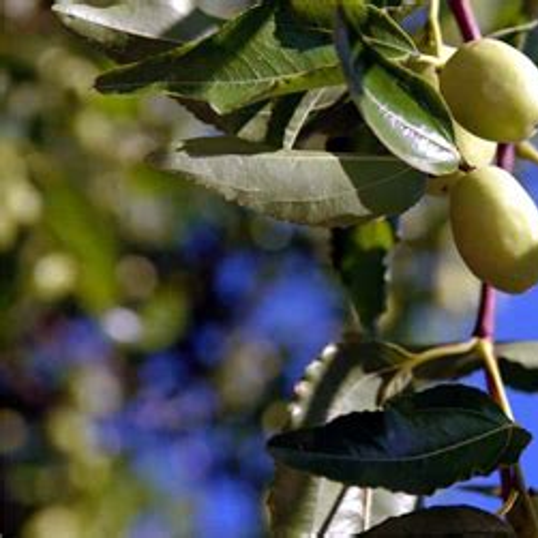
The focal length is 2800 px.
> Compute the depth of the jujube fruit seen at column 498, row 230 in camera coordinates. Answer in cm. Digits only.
50.4
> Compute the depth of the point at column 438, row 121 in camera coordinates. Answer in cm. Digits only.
49.6
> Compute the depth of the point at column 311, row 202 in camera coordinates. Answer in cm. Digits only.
50.1
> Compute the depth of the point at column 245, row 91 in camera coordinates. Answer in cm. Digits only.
49.2
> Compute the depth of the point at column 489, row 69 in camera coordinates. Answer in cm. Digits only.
49.8
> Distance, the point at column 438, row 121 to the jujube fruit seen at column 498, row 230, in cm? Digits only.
2.4
